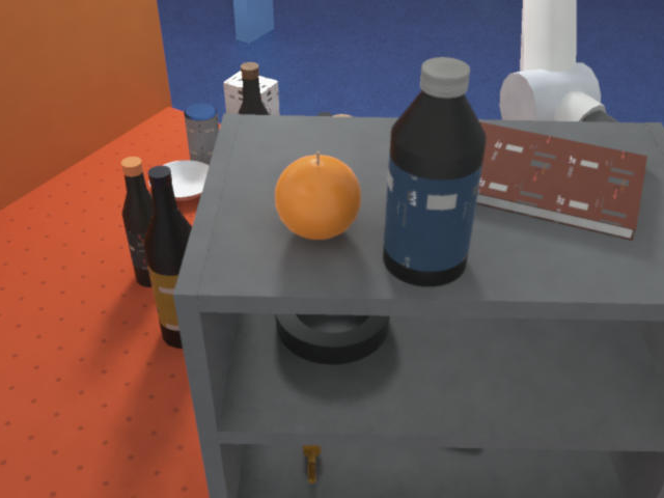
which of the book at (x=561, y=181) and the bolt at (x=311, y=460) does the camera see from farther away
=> the bolt
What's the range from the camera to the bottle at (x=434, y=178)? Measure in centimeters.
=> 47.4 centimeters
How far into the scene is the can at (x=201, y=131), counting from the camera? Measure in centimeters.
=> 146.8 centimeters
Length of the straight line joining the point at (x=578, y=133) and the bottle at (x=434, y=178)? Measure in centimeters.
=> 29.3 centimeters
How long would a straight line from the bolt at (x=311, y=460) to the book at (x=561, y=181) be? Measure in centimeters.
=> 38.2 centimeters
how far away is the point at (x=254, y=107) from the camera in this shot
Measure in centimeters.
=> 125.8 centimeters
